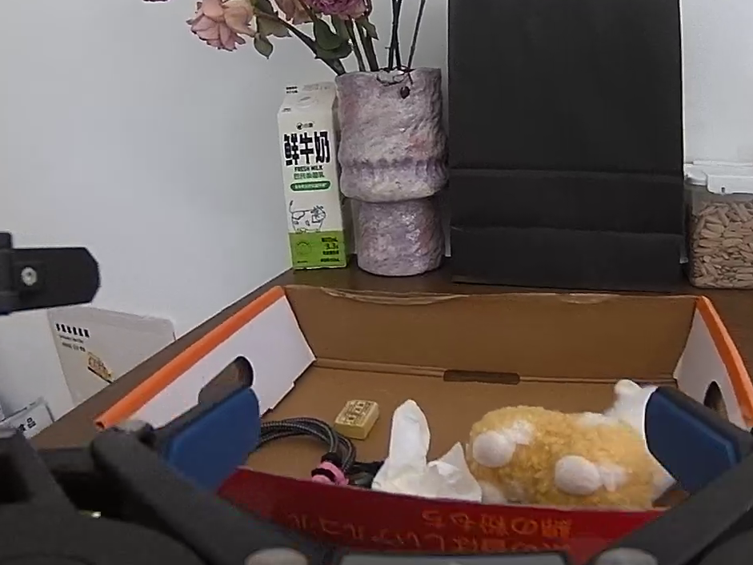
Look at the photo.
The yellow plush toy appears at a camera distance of 27.7 centimeters.
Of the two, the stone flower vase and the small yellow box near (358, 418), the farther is the stone flower vase.
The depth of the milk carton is 73.6 centimeters.
